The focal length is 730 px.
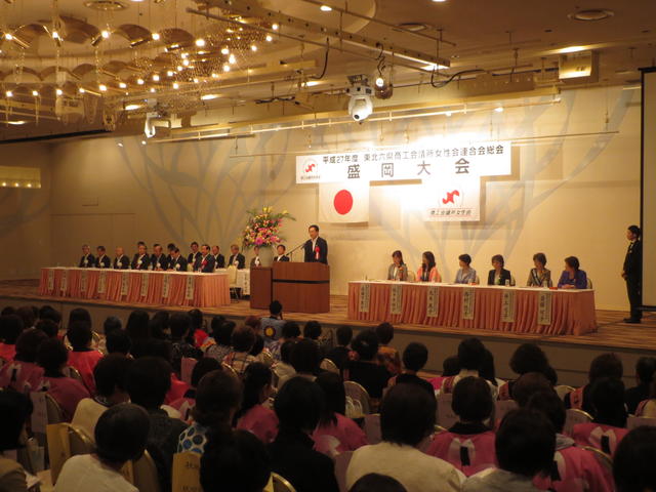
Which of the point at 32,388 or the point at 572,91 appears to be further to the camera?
the point at 572,91

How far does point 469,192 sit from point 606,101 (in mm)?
2505

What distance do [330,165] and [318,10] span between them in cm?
426

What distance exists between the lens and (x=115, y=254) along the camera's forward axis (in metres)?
18.3

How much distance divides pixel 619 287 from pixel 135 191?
11380 mm

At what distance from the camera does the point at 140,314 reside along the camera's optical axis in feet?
19.7

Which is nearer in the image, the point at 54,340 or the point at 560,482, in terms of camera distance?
the point at 560,482

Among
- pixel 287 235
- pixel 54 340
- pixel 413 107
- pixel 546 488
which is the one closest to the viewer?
pixel 546 488

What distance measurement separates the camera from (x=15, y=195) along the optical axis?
1939 cm

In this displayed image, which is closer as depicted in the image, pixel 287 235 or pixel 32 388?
pixel 32 388

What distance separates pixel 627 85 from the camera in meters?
11.2

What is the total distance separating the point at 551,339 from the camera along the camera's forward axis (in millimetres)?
8094

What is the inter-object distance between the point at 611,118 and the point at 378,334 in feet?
23.8

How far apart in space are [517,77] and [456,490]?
328 inches

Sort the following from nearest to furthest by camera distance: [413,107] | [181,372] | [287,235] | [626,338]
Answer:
[181,372], [626,338], [413,107], [287,235]

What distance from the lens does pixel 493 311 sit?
29.4ft

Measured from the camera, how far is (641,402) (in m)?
3.84

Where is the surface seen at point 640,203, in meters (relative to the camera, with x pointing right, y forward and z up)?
(4.53, 10.59, 0.62)

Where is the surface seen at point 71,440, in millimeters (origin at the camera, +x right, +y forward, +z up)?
(-1051, 2986, -795)

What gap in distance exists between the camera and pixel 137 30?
7.84 metres

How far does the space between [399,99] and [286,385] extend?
1100cm

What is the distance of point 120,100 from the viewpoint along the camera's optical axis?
12.7 metres

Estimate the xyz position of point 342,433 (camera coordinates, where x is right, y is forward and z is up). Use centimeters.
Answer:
(6, 317, -81)
